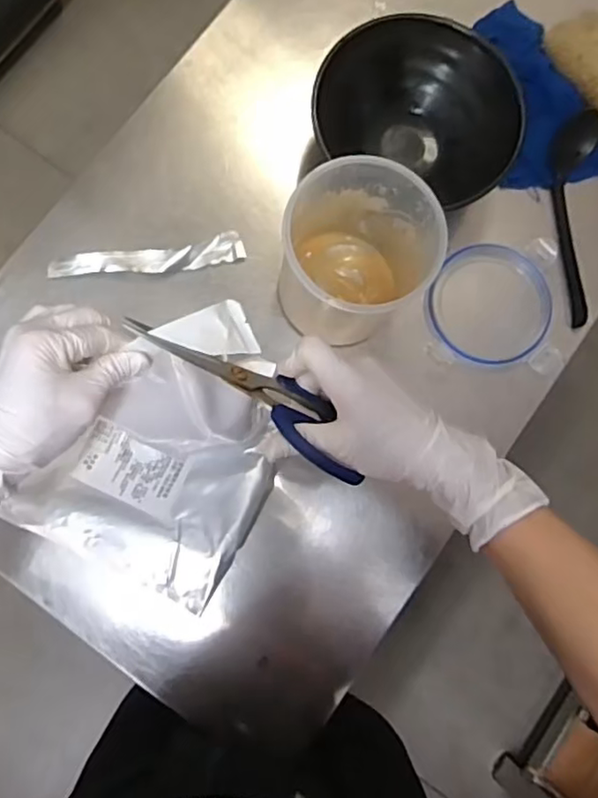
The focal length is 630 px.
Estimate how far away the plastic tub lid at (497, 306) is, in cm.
60.8
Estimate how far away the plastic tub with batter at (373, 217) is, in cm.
55.0
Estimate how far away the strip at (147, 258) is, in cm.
60.9
